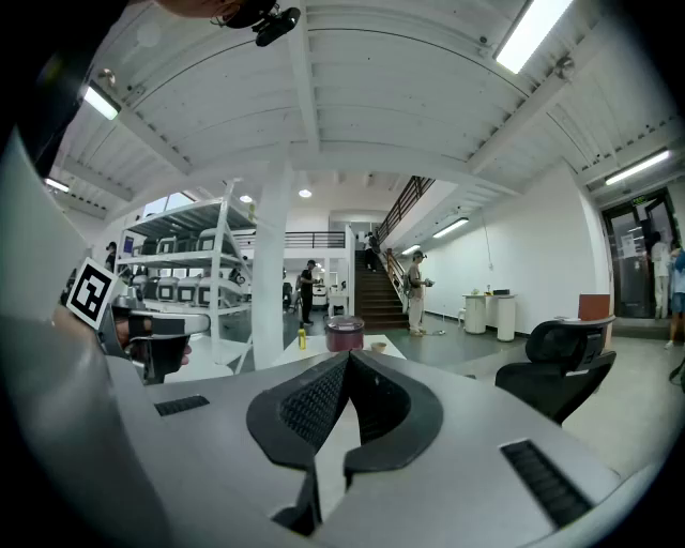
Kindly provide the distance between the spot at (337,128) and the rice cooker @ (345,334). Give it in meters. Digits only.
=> 2.00
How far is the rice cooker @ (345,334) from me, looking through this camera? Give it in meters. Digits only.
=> 0.90
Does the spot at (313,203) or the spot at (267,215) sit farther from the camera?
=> spot at (313,203)
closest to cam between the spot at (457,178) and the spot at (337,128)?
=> spot at (337,128)
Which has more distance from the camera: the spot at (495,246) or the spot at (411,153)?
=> spot at (495,246)
